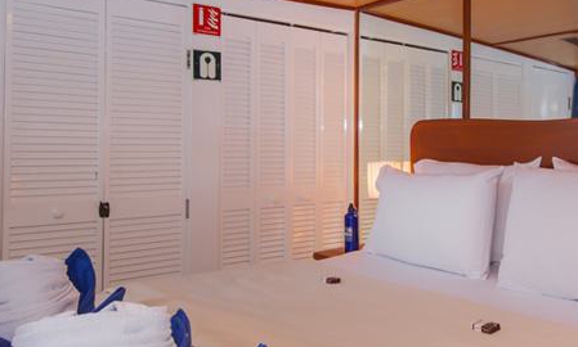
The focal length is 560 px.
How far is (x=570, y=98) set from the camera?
349 cm

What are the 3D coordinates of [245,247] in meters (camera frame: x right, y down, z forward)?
(-0.24, 0.43, 3.31)

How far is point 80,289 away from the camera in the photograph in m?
1.66

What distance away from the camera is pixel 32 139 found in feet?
9.31

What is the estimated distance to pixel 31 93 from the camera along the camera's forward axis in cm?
283

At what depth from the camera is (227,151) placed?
325cm

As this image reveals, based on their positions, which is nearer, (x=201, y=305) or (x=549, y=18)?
(x=201, y=305)

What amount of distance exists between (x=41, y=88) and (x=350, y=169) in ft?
5.81

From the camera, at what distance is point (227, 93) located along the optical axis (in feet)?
10.6

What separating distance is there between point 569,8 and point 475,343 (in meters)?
2.35

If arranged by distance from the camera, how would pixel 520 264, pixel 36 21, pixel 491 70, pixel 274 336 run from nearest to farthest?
pixel 274 336 < pixel 520 264 < pixel 36 21 < pixel 491 70

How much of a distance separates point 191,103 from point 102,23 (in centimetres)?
57

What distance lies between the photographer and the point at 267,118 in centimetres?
335

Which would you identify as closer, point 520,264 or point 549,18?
point 520,264

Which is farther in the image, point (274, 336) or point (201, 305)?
point (201, 305)

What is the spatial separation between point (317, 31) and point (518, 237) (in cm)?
215

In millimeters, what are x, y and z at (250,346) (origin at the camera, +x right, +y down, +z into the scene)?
(-84, 406, 1325)

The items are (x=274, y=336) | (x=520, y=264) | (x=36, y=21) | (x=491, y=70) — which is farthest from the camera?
(x=491, y=70)

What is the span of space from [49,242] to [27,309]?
5.32 feet

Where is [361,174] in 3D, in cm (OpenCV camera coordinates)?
(48, 0, 360)

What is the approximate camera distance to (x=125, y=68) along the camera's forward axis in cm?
303

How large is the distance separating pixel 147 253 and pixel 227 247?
428mm

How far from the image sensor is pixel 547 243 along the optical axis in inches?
64.6
